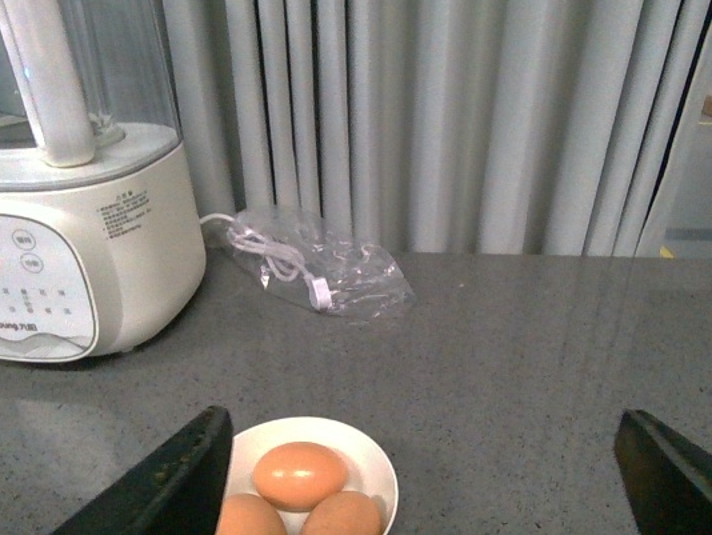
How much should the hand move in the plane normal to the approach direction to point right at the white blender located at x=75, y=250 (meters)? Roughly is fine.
It's 0.23 m left and 0.09 m down.
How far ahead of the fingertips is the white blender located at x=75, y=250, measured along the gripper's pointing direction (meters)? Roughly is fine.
The white blender located at x=75, y=250: 0.28 m.
